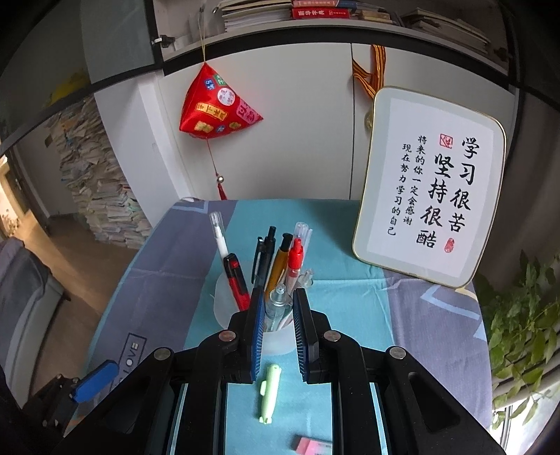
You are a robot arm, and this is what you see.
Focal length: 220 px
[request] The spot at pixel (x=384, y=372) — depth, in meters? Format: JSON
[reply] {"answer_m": 0.061}
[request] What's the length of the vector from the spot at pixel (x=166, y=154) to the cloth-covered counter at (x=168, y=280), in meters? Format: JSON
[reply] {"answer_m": 0.452}
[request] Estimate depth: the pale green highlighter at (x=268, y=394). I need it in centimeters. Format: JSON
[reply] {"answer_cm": 17.4}
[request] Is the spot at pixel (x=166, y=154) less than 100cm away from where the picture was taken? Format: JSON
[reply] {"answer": true}
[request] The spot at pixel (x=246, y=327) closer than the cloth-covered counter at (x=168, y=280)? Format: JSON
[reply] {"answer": true}
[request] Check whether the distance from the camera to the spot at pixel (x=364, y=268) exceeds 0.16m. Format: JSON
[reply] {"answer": true}
